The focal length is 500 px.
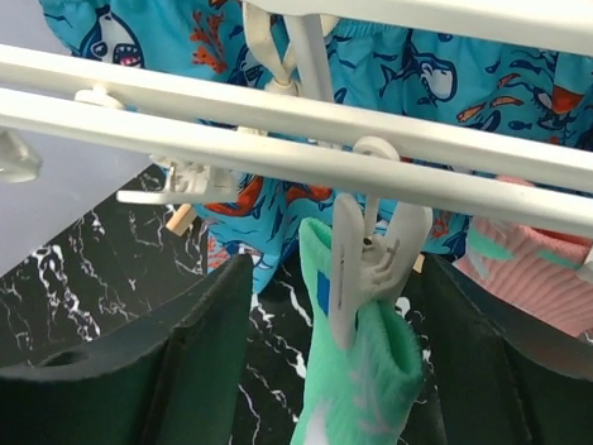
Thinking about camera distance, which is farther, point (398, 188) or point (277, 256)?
point (277, 256)

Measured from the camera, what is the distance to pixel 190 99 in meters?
0.116

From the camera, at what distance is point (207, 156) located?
11.3 centimetres

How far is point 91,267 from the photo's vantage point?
26.45 inches

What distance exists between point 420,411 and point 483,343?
470mm

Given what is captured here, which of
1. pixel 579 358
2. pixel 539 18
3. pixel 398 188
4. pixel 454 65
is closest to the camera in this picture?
pixel 579 358

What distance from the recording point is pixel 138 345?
0.280ft

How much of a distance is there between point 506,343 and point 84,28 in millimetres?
266

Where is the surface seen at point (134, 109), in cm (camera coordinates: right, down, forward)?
(-4.1, -2.9, 12.8)

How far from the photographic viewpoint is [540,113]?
0.291m

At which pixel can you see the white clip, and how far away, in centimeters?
[364,256], 13.0 centimeters

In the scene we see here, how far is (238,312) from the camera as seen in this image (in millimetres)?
135

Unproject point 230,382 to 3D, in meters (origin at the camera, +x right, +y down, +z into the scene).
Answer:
(-0.016, 0.039, 0.125)

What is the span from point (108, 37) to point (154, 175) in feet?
1.406

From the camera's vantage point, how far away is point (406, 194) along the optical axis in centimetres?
10.7

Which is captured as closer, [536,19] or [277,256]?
[536,19]

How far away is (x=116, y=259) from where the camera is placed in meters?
0.666

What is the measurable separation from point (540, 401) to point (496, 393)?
0.059 ft
